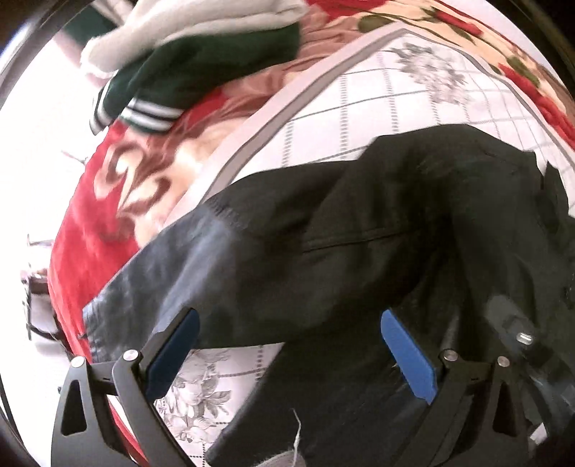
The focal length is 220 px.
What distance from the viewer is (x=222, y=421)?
15.8 cm

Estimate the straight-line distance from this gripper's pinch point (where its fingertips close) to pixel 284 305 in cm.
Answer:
2.3

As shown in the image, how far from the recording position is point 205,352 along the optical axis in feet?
0.58

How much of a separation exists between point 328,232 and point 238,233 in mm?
67

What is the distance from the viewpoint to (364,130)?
223 mm

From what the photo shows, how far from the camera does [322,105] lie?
0.798 feet

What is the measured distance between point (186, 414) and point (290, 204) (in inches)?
9.37

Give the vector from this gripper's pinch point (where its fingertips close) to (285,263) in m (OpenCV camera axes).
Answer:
(-0.001, -0.019, 0.029)

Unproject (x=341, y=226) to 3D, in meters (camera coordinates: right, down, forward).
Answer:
(0.039, -0.012, 0.157)

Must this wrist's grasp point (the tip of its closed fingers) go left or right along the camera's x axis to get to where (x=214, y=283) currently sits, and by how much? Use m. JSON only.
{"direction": "left", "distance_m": 0.055}

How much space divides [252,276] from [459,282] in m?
0.17

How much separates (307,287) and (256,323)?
0.150 ft

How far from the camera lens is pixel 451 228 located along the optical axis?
152 mm

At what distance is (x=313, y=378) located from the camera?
0.15 m

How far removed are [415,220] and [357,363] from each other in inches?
4.69

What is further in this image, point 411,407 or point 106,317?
point 106,317

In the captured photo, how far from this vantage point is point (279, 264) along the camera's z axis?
0.524ft

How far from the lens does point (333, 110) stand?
23.8 cm

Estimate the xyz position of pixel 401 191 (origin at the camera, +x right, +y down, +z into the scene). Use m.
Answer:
(0.089, -0.040, 0.153)

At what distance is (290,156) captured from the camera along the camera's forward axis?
0.24 meters

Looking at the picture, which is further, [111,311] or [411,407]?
[111,311]

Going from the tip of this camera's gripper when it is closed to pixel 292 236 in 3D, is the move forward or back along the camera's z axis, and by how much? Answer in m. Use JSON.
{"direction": "forward", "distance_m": 0.034}

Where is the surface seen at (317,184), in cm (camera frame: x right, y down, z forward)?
(2.4, -4.7, 17.4)
